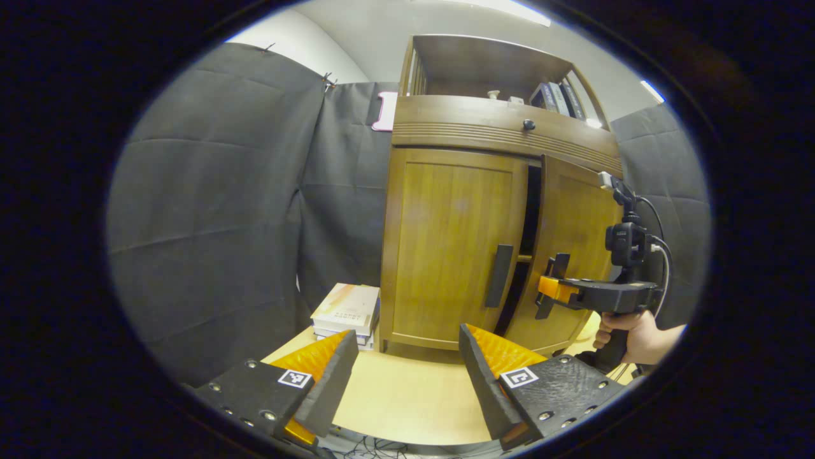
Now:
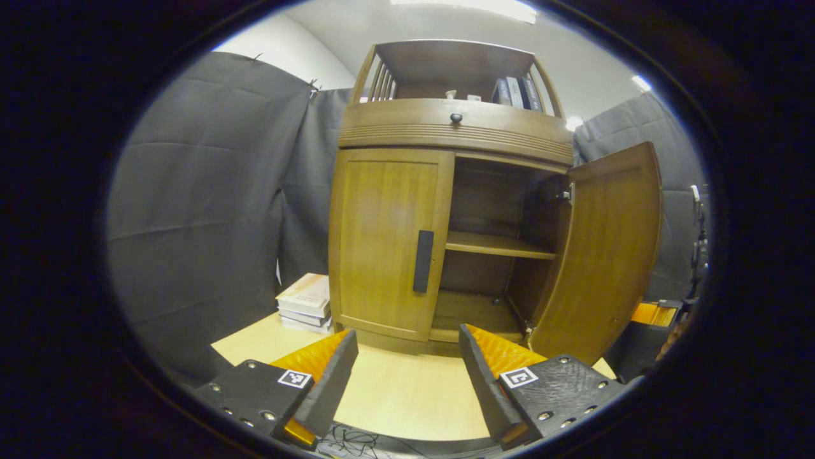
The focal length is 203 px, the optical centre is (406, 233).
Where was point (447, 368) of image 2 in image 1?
hidden
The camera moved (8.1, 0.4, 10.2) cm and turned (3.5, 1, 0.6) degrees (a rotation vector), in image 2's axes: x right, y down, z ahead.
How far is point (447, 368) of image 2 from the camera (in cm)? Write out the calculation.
In image 1: hidden, so can't triangulate
Depth by eye ≈ 45.6 cm
